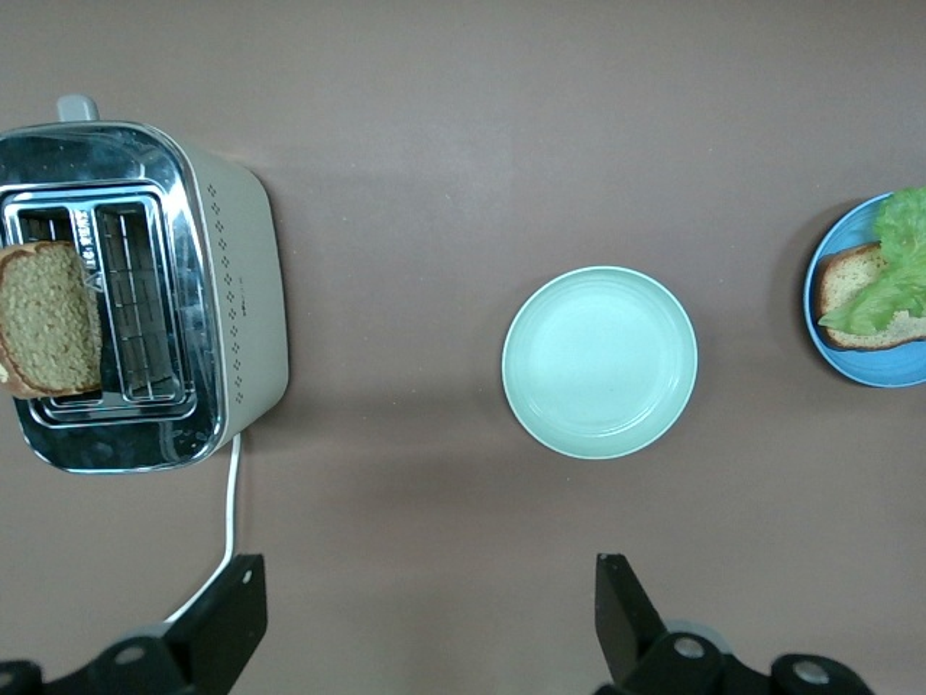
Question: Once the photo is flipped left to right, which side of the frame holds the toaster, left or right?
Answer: Right

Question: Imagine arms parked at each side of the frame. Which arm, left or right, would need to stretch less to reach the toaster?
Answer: Left

